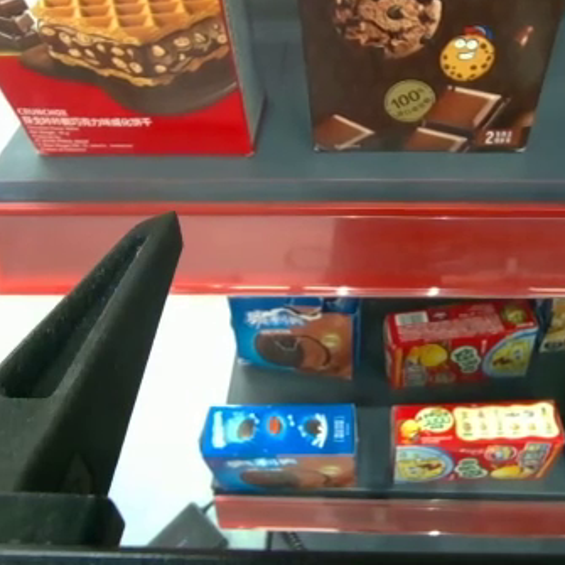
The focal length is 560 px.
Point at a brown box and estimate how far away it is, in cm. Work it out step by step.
Pixel: (427, 27)
Edges: (306, 54), (548, 54)
Apparent size = 548 − 306 = 242 px
Actual size ≈ 8.9 cm
Depth = focal length × actual size ÷ apparent size = 560 × 8.9 ÷ 242 = 20.6 cm
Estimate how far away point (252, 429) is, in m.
0.482
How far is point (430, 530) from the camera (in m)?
0.520
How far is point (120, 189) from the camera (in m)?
0.234
